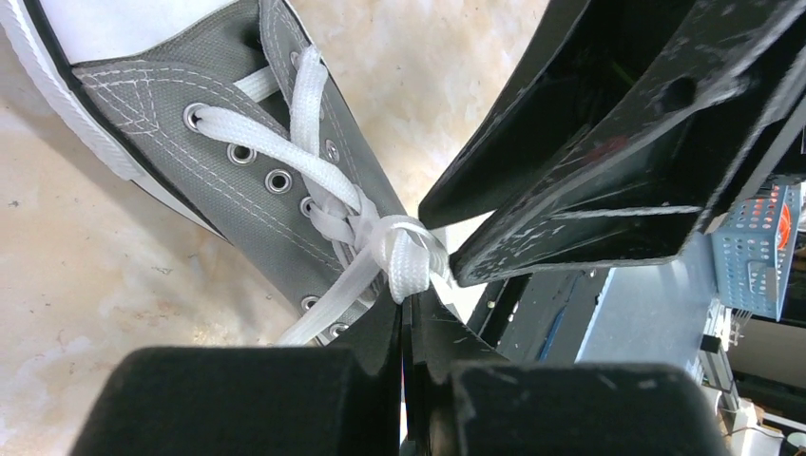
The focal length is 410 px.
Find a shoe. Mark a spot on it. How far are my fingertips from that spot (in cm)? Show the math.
Where the fingertips would meet: pixel (409, 281), depth: about 14.9 cm
Shoe: pixel (188, 85), depth: about 12.2 cm
Ahead = object depth - fingertip depth = 12.2 - 14.9 = -2.7 cm
Right of the fingertips: about -6.7 cm
Down from the fingertips: about -6.2 cm
Total distance = sqrt(ahead^2 + right^2 + down^2) = sqrt((-2.7)^2 + (-6.7)^2 + (-6.2)^2) = 9.5 cm
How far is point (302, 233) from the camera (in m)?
0.155
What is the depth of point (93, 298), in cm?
14.8
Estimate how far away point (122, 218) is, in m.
0.152
